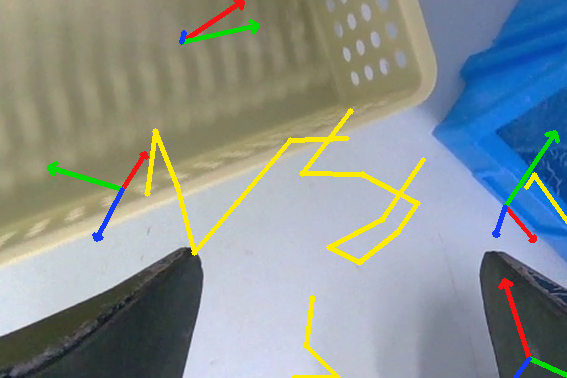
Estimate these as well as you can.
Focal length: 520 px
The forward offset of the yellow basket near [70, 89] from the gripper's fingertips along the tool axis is 13.0 cm.
